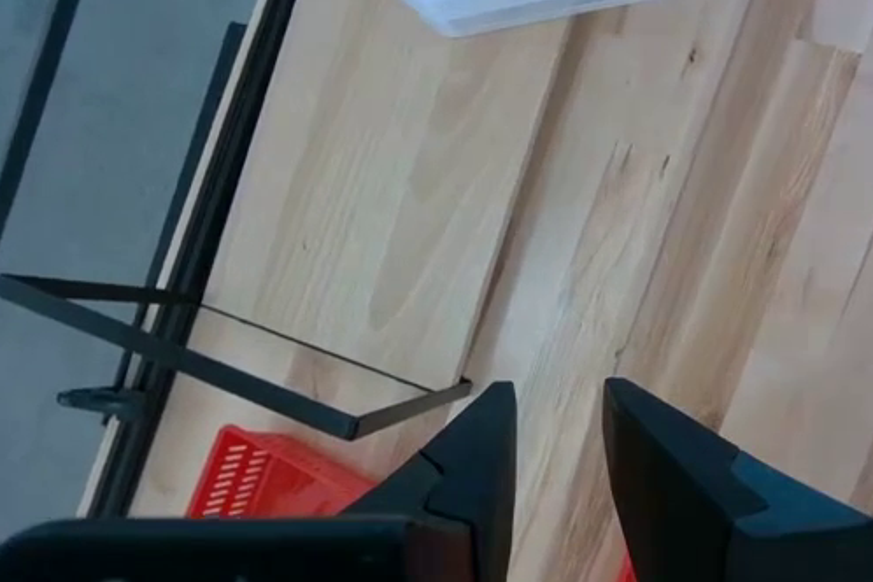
Query: In the gripper's camera frame: up or down to point at the red basket @ column 263, row 477?
Result: Down.
Query: How much more must the gripper move forward for its fingers to be level with the red basket @ column 263, row 477? Roughly is fine.
Result: 26 cm.
Query: Should the TCP slide left or right to align with the red basket @ column 263, row 477?
Result: Left.
